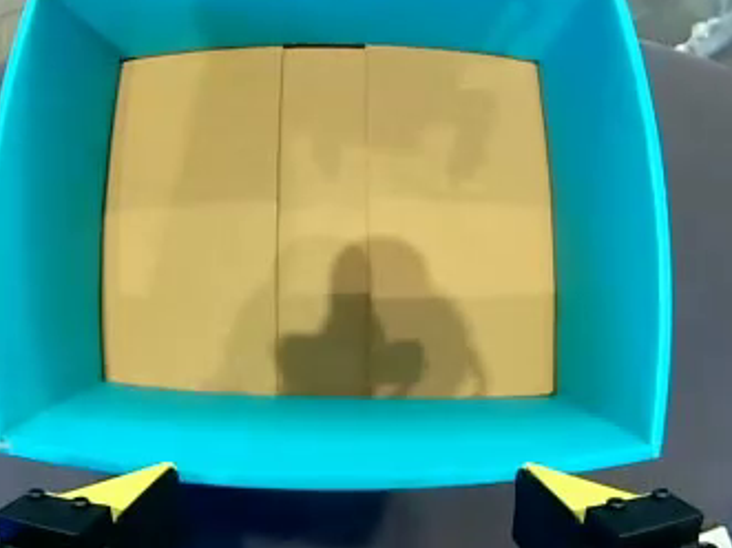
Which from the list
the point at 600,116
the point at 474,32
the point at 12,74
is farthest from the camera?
the point at 474,32

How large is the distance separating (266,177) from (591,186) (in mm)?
231

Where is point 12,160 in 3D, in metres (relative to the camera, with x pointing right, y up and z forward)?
(-0.207, 0.070, 0.212)

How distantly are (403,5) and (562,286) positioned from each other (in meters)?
0.235

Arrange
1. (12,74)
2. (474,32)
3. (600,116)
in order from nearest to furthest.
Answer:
(12,74)
(600,116)
(474,32)

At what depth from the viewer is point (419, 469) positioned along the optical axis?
0.667 feet

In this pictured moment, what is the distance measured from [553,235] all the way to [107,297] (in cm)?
35.3

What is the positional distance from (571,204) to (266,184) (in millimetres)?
224

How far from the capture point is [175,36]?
0.312 meters

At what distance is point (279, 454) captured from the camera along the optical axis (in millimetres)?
221

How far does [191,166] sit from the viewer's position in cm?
33.6

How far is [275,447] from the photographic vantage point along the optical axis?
8.97 inches

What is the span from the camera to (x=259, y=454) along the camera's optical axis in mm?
218

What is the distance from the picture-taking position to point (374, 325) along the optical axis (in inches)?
13.24

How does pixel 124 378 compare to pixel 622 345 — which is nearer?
pixel 622 345

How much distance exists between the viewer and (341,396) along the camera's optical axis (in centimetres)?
33.3

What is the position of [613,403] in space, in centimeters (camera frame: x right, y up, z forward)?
(15.2, -7.7, 25.0)

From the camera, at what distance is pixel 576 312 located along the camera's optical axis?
309mm

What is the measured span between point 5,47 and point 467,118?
166.6cm

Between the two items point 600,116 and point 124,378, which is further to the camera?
point 124,378

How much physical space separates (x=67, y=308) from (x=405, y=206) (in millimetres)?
256

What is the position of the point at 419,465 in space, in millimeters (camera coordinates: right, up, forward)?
(26, -90, 207)

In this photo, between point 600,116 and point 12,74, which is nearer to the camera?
point 12,74
